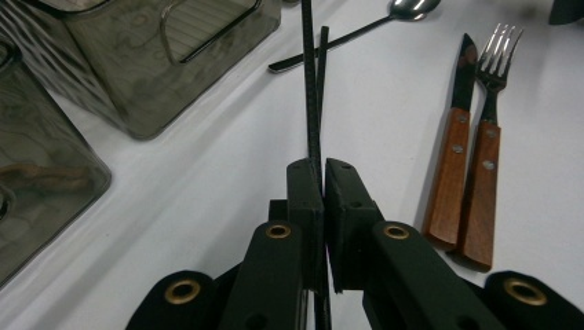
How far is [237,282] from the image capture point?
0.055 metres

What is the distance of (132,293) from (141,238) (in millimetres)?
25

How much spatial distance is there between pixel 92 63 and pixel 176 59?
4.2cm

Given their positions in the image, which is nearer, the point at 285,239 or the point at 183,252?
the point at 285,239

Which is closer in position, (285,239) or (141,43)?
(285,239)

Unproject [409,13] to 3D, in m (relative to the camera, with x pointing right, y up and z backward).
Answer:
(0.102, 0.132, -0.257)

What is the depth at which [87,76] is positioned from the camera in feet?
0.449

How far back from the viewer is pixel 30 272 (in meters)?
0.131

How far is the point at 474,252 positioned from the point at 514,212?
49 millimetres

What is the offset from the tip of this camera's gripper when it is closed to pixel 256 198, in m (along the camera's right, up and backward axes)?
(-0.028, -0.010, -0.045)

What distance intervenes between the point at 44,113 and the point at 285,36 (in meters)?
0.173

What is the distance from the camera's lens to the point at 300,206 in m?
0.078

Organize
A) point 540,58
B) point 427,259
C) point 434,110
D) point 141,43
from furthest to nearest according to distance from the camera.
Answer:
point 540,58, point 434,110, point 141,43, point 427,259

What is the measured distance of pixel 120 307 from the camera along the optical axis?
0.415ft

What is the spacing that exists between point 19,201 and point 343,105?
6.77 inches

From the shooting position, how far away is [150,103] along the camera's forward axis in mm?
157

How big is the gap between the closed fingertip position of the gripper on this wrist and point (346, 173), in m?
0.022

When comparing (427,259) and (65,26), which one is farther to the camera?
(65,26)

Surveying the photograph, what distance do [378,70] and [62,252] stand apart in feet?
0.718

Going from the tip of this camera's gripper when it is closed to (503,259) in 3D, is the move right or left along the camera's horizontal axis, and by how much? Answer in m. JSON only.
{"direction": "right", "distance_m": 0.098}

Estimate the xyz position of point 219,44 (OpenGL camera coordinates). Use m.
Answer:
(-0.044, 0.074, -0.183)

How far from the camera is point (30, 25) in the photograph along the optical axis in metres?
0.126

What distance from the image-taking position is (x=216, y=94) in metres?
0.196

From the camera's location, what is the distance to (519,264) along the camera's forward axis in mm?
150

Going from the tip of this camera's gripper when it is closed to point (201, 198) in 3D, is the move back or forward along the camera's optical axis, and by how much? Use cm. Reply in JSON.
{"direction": "forward", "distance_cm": 4.3}

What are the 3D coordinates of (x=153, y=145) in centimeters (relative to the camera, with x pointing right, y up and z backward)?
(-8.0, 1.2, -17.1)

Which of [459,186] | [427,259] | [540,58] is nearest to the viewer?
[427,259]
